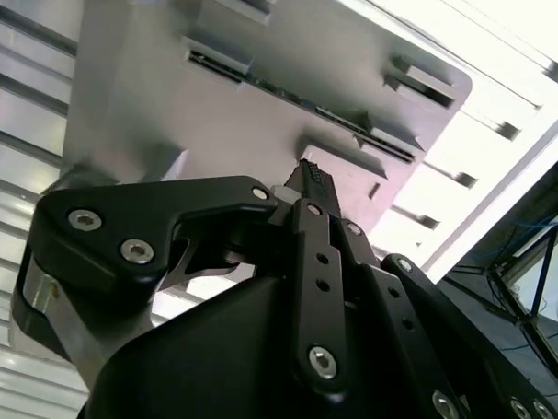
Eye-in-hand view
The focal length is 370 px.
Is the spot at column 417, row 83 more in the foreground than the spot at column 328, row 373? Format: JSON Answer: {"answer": false}
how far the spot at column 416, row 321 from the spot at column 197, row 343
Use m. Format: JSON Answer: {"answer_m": 0.05}
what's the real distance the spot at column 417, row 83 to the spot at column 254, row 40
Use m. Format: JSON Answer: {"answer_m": 0.09}
